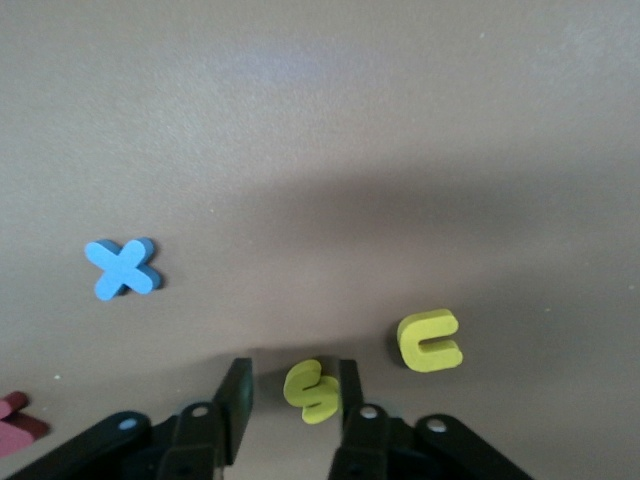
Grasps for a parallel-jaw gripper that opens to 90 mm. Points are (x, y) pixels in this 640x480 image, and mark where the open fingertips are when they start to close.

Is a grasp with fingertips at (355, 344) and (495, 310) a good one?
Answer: Yes

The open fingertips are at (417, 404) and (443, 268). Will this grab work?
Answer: Yes

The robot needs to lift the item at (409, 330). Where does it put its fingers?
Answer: [[372, 349], [482, 329]]

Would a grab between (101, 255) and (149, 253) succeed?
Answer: No

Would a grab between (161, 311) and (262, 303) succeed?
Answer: No

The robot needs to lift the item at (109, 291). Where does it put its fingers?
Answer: [[74, 273], [182, 255]]

